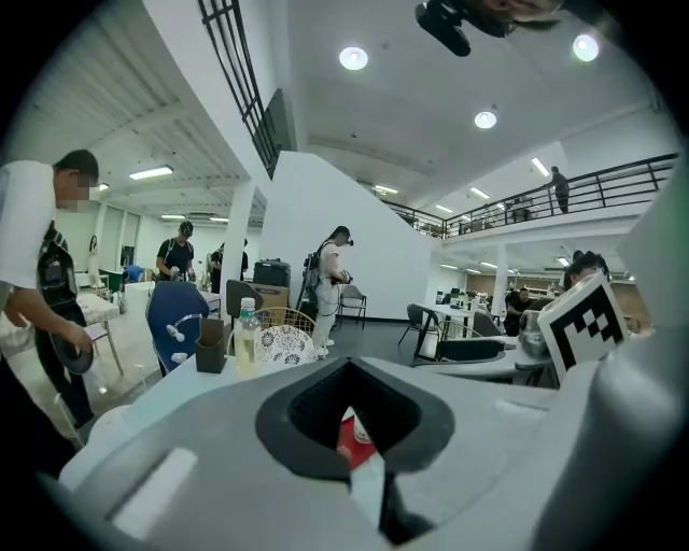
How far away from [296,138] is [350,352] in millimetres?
5436

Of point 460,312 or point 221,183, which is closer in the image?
point 460,312

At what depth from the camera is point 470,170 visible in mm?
3943

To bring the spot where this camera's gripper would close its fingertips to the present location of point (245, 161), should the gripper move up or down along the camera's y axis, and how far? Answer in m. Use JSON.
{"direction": "up", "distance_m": 1.686}

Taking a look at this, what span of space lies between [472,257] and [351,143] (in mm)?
6098

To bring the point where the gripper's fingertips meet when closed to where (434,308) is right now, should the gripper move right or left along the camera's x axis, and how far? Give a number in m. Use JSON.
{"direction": "right", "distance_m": 1.079}

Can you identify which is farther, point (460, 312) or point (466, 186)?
point (466, 186)

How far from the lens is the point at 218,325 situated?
43.7 cm

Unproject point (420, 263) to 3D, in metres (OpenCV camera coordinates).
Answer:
(1.762, -0.331, 3.632)

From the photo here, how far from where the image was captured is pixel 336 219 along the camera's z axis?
3.18 metres

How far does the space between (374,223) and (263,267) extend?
2.35 metres

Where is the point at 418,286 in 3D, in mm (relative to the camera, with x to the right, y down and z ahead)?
(1704, 229, 3632)

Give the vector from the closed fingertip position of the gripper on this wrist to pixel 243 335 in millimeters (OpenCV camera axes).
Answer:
(-309, 119, 309)

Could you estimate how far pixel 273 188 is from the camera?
2943 millimetres

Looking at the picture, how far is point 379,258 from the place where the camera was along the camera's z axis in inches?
133.67

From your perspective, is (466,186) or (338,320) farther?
(466,186)

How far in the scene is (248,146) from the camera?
1.73m

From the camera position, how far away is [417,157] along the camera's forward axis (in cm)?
469.8

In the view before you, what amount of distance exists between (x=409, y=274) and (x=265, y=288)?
9.734 ft

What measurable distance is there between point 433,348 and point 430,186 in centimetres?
625.7

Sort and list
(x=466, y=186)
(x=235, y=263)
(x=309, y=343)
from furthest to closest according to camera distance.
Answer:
(x=466, y=186) > (x=235, y=263) > (x=309, y=343)

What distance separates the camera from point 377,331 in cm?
289.5

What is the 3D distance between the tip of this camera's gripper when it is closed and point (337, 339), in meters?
2.41

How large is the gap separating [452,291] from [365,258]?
16.233 ft

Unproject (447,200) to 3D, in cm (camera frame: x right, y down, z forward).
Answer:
(437.7, -330.5, 597.1)

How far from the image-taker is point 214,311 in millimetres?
1783

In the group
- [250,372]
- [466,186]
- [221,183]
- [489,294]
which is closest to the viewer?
[250,372]
